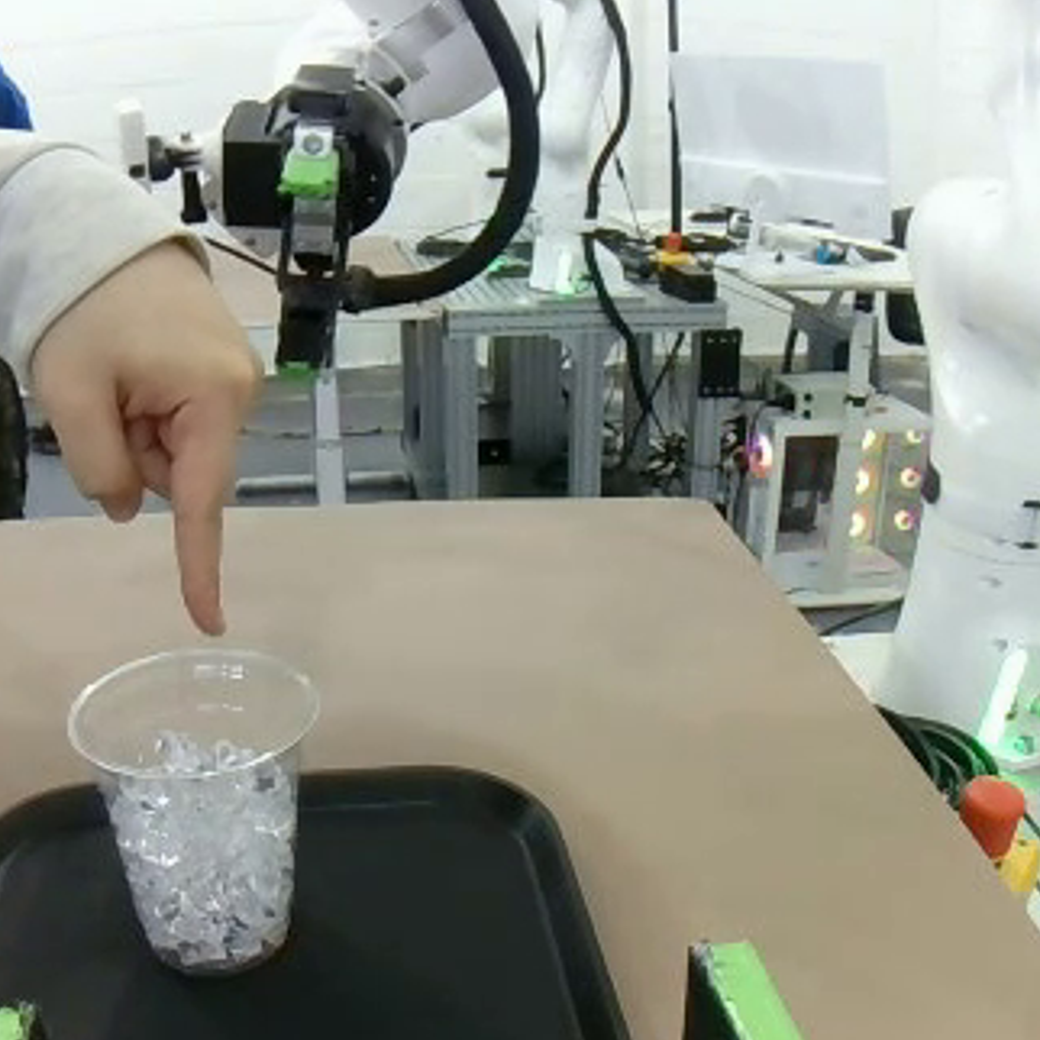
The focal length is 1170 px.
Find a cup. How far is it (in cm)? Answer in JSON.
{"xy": [192, 734], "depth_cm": 45.6}
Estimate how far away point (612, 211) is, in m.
2.871
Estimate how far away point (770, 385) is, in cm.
249.5
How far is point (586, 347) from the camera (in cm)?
235.0
